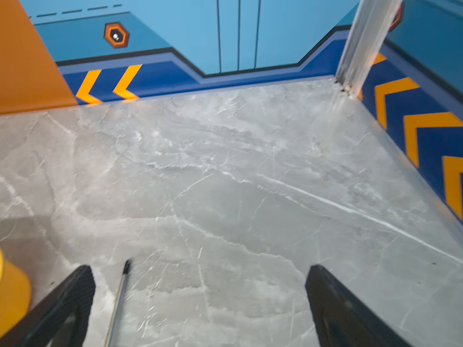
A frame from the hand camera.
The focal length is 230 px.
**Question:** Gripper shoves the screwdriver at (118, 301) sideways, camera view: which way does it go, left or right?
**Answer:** Left.

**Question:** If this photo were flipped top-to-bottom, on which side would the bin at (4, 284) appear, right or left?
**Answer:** Left.

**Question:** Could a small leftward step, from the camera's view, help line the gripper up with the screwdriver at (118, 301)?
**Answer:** Yes.

